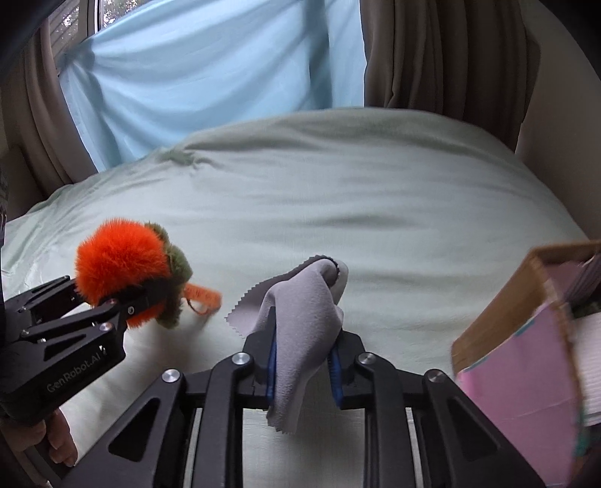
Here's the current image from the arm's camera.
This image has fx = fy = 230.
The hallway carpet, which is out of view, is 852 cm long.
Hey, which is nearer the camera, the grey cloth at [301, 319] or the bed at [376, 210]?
I'd say the grey cloth.

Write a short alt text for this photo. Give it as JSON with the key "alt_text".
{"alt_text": "Black grippers holding a grey cloth and a fluffy orange object above a pale green sheet, with curtains behind."}

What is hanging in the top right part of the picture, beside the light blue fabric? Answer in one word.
Curtain

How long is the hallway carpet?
852 cm

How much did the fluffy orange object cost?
Can't tell from the photo.

